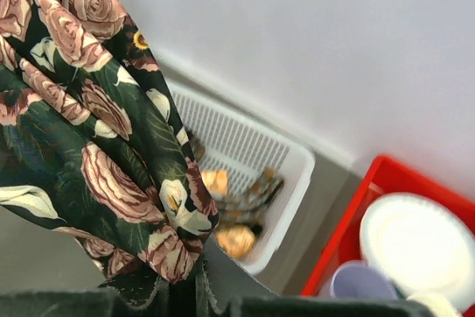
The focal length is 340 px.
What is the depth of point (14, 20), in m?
0.090
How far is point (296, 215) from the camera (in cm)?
65.2
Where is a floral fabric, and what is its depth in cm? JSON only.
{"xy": [50, 110], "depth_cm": 8.6}
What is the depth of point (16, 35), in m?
0.091
